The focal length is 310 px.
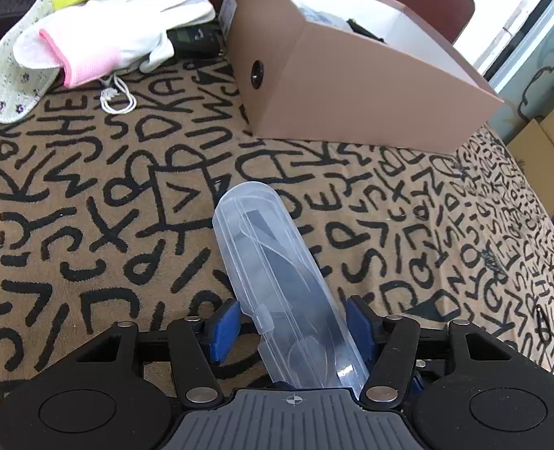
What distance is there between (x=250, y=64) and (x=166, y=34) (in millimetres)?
91

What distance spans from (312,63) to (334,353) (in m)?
0.19

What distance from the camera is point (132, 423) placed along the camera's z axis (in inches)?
1.91

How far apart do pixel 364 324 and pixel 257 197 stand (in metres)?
0.09

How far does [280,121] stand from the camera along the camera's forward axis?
249 mm

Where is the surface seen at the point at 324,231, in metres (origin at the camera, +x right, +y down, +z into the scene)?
(0.035, 0.004, 0.223)

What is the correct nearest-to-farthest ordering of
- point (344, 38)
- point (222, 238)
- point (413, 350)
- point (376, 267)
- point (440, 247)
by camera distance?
point (413, 350), point (222, 238), point (344, 38), point (376, 267), point (440, 247)

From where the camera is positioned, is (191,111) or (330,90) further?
(191,111)

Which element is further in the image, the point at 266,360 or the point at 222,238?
the point at 222,238

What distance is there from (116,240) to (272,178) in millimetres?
124

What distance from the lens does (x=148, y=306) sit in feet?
0.49

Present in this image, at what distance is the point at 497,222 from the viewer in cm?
34.3

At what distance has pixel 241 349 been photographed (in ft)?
0.51

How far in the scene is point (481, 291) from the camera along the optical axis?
0.25m

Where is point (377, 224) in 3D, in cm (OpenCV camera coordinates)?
(8.5, -0.1, 24.9)

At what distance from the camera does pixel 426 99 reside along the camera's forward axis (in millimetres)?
259

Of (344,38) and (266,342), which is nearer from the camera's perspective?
(266,342)

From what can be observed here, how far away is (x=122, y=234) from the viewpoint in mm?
166

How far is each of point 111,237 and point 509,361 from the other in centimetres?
19.3

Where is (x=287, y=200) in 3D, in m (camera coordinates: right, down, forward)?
(0.008, -0.018, 0.227)

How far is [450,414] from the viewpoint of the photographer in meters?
0.05

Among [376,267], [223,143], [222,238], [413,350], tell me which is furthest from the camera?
[223,143]

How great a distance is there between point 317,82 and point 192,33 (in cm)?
16.3
